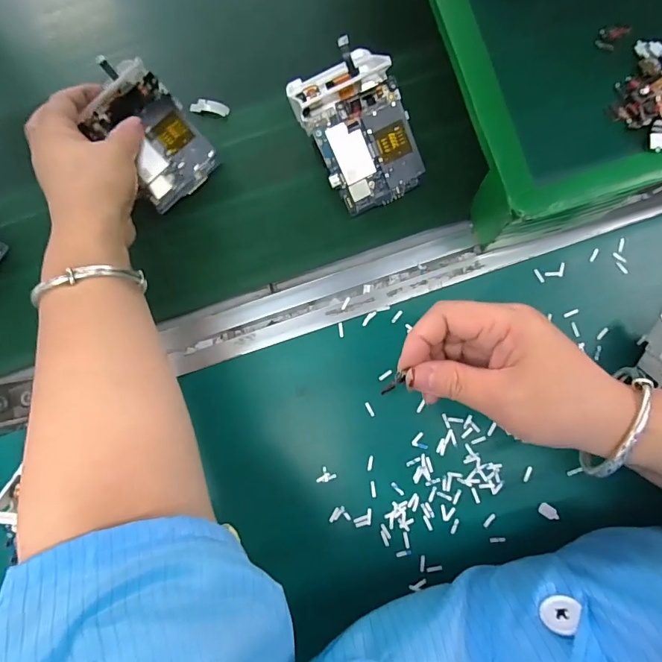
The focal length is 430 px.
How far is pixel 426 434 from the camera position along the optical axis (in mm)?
334

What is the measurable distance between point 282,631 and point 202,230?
11.51 inches

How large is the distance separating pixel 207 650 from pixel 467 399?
165 millimetres

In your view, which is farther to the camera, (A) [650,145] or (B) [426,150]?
(B) [426,150]

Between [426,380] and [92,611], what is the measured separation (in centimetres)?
18.6

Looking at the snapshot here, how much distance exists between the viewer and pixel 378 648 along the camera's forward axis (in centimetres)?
20.4

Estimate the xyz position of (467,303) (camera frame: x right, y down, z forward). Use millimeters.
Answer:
(74, -15, 235)

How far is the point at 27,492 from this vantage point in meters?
0.213

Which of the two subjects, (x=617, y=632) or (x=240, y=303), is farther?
(x=240, y=303)

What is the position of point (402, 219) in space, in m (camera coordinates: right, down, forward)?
(0.062, -0.097, 0.374)

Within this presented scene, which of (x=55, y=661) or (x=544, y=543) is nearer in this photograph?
(x=55, y=661)

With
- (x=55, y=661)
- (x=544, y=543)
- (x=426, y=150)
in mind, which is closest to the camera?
(x=55, y=661)

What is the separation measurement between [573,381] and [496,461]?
13.8 cm

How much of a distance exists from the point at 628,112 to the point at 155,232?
0.342m

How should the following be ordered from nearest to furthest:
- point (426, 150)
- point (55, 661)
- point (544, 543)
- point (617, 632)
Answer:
1. point (55, 661)
2. point (617, 632)
3. point (544, 543)
4. point (426, 150)

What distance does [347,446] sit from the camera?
33.8 cm

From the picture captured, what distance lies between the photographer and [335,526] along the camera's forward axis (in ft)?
1.085

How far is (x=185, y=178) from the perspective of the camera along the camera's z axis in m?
0.354

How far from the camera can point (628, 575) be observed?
215 millimetres

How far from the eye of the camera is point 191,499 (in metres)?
0.242

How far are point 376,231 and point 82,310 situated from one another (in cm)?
23.8

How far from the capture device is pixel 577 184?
27.7 centimetres

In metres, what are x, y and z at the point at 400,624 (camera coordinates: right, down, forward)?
(0.035, 0.149, 0.220)
